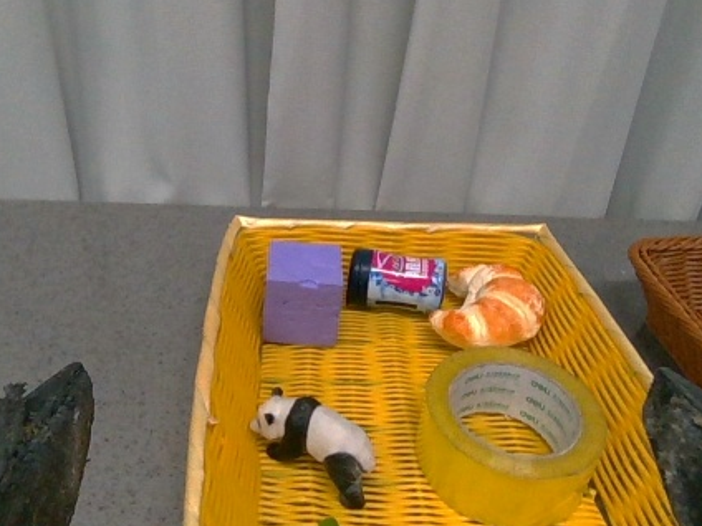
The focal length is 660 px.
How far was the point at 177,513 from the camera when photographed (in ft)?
1.28

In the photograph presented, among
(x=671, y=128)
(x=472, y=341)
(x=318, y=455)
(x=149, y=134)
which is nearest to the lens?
(x=318, y=455)

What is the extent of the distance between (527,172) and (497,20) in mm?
176

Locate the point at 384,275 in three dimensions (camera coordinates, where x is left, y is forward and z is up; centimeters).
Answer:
(-2.7, 54.6, -1.0)

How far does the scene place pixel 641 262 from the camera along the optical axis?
564 mm

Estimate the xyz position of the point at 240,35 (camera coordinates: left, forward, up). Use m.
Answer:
(0.104, 0.619, 0.215)

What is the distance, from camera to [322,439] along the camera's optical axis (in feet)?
1.29

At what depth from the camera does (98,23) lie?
1.992 ft

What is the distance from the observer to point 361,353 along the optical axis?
522 millimetres

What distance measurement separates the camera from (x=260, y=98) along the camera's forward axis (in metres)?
0.66

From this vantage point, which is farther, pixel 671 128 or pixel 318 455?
pixel 671 128

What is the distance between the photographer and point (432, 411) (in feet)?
1.34

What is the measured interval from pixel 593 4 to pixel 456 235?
0.26 metres

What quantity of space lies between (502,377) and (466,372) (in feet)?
0.10

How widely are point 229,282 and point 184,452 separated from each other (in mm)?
129

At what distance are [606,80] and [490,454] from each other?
0.45 meters

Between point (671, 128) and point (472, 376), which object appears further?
point (671, 128)

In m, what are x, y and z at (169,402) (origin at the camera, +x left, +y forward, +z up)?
(0.129, 0.463, -0.100)

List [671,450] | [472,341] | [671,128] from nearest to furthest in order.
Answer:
1. [671,450]
2. [472,341]
3. [671,128]

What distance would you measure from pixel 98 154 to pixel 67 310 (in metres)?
0.21

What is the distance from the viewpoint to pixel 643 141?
75.9 cm

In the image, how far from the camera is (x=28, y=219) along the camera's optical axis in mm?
652

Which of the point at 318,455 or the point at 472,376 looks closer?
the point at 318,455
